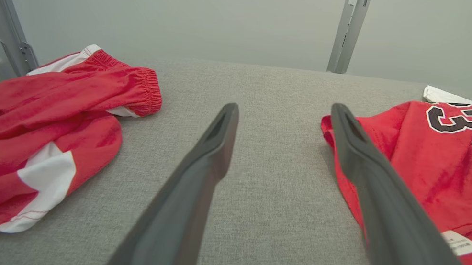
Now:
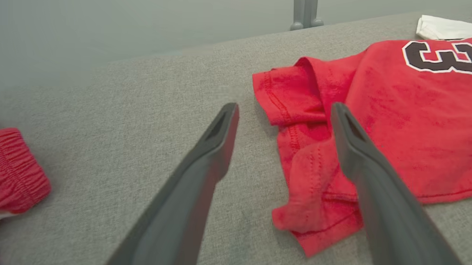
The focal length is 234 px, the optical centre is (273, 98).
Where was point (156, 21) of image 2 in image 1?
[222, 42]
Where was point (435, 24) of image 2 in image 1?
[438, 93]
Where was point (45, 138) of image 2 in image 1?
hidden
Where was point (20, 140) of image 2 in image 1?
[155, 76]
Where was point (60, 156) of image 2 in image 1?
[162, 97]
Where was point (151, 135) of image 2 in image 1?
[221, 101]
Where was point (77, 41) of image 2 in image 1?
[161, 41]
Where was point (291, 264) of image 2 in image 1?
[294, 182]
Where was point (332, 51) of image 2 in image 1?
[351, 89]
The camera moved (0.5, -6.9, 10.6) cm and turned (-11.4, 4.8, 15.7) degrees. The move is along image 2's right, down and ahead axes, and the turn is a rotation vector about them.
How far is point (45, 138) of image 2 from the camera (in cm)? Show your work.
Same point in image 1: hidden, so can't triangulate
Estimated depth ~ 21.3 cm
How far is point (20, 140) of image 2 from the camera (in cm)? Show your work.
Same point in image 1: (155, 76)
Lens distortion: too large to triangulate
Estimated depth ~ 16.0 cm
